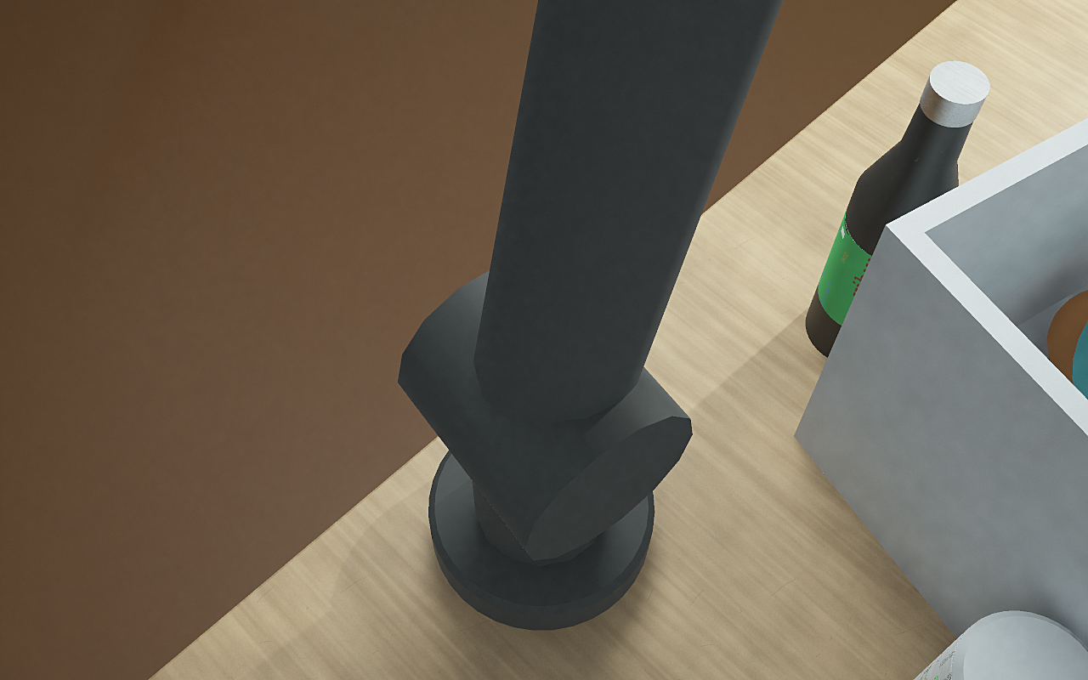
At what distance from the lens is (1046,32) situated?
0.917 metres

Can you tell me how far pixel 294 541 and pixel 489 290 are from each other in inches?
46.25

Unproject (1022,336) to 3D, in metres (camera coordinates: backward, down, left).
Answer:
(-0.500, -0.002, -0.213)

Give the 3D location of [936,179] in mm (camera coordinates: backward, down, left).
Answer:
(-606, -87, -212)

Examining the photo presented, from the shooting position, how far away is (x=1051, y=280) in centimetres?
72.0

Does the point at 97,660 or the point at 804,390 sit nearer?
the point at 804,390

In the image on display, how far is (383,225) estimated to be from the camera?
6.100ft

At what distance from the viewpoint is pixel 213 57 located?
2061 mm

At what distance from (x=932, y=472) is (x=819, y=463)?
0.377 ft

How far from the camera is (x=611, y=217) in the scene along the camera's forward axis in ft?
1.302

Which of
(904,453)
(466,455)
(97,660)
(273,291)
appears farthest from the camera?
(273,291)

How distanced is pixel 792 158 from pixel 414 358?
0.417 metres

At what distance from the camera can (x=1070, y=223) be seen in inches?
25.47

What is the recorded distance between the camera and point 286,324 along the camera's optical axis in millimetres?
1755

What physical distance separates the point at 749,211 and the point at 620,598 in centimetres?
31.0

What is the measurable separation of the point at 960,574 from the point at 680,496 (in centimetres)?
16.8

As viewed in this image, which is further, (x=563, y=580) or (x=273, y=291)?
(x=273, y=291)

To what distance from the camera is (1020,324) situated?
30.02 inches

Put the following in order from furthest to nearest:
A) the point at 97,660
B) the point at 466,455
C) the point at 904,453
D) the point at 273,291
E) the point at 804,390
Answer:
the point at 273,291
the point at 97,660
the point at 804,390
the point at 904,453
the point at 466,455

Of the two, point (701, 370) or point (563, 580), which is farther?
point (701, 370)

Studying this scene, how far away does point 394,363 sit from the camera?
171.9 cm

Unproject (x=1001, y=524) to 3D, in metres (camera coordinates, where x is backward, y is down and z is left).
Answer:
(-0.559, 0.092, -0.228)

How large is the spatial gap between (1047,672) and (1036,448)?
11.2cm
